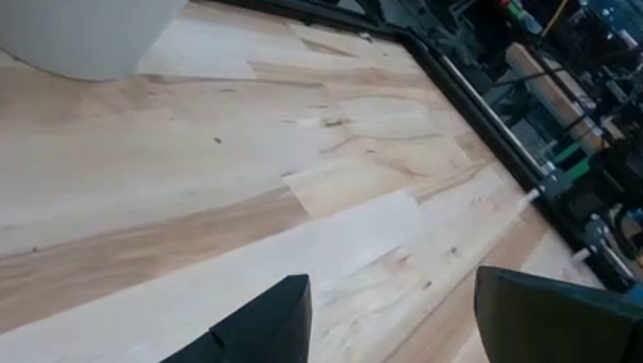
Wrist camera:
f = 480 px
| distance from camera to point 76,150 | 23.1 cm. |
| depth at point 208,320 | 21.4 cm. |
| camera depth of point 573,318 | 6.9 cm. |
| estimated depth of point 461,27 | 262.1 cm. |
